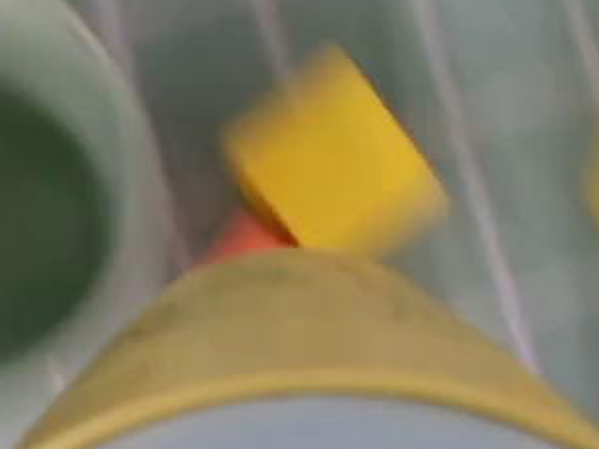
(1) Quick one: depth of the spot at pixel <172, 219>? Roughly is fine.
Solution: 0.32 metres
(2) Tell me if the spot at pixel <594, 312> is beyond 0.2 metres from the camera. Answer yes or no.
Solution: yes
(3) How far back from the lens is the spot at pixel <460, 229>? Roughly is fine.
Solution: 0.33 metres
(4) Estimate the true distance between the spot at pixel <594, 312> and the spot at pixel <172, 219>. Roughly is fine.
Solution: 0.12 metres
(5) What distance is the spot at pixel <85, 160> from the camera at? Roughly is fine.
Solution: 0.31 metres
